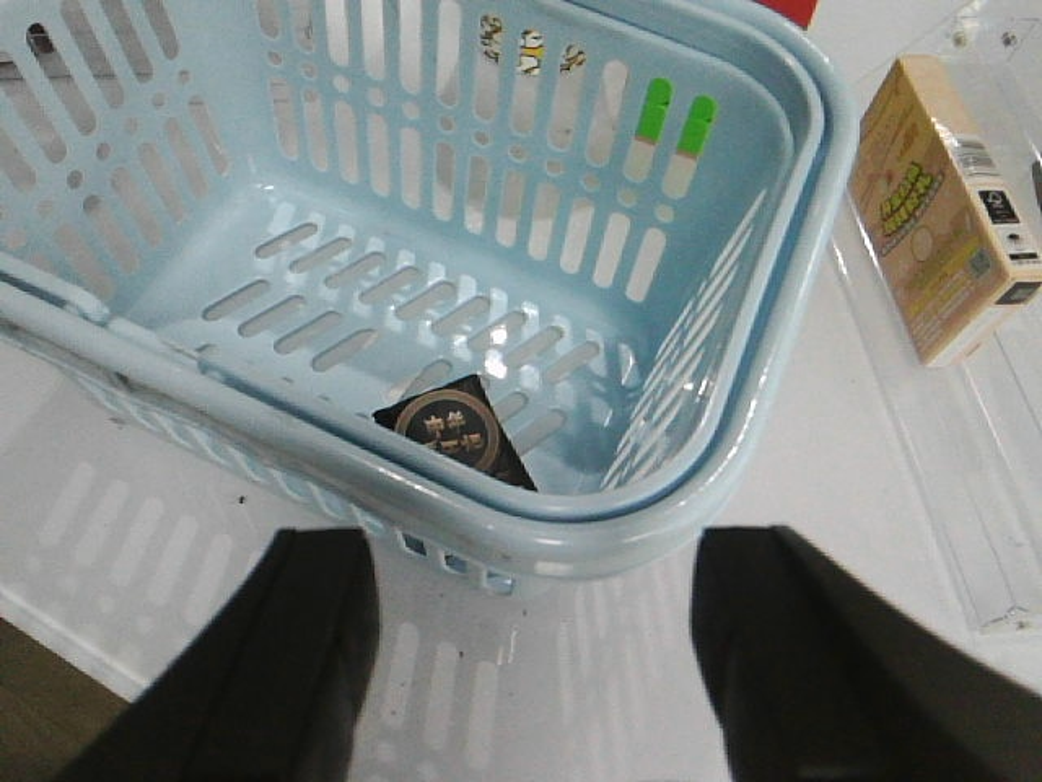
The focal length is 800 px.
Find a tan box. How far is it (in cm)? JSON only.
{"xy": [956, 253], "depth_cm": 40.9}
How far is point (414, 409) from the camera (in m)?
0.372
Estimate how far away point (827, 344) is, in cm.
45.3
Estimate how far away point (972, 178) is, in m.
0.404
